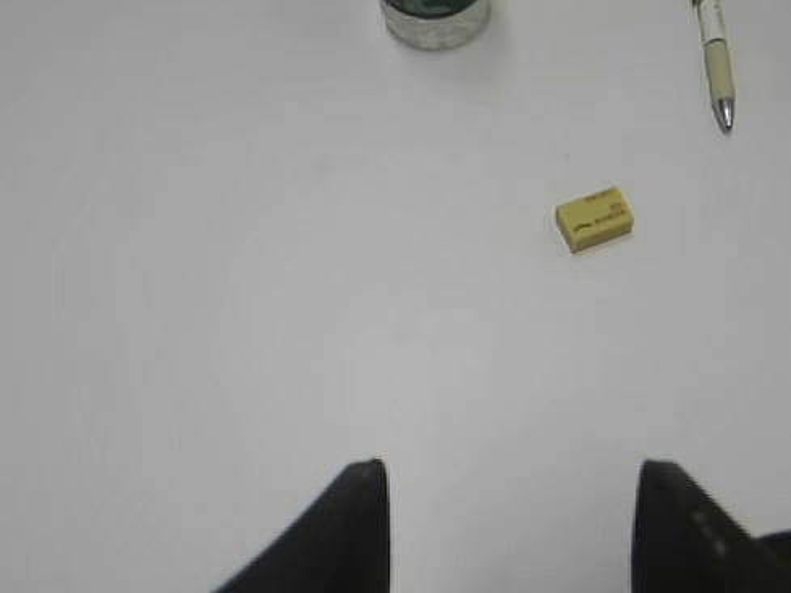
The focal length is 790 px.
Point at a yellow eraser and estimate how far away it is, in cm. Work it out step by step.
Position in the image: (594, 220)
Edge pixels: (562, 231), (629, 206)
Size in pixels = sqrt((629 - 562)^2 + (231 - 206)^2) = 72 px
Physical size: about 3.4 cm
Distance from the camera = focal length * physical size / size in pixels = 790 * 3.4 / 72 = 37.3 cm
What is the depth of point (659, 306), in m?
0.36
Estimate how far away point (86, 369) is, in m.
0.35
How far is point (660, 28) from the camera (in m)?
0.44
